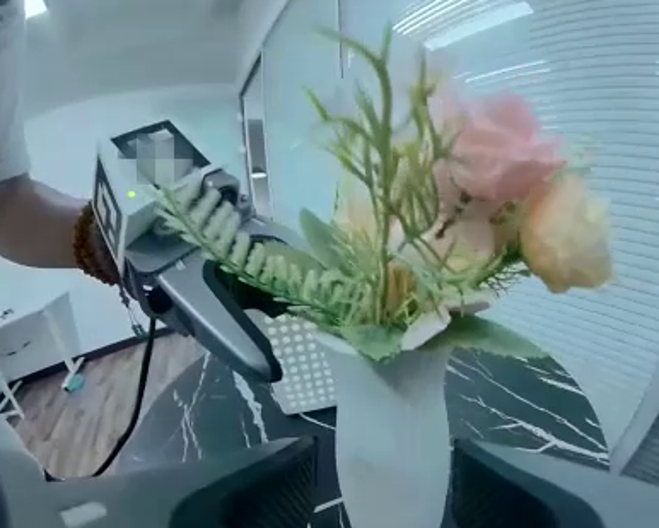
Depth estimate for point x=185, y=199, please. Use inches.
6.9 inches

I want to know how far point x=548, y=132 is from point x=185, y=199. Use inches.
24.7 inches

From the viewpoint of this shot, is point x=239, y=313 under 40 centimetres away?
yep

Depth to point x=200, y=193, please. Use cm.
18.6 centimetres

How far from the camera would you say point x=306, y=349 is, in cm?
35.0 centimetres

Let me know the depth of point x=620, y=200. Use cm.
29.2 centimetres

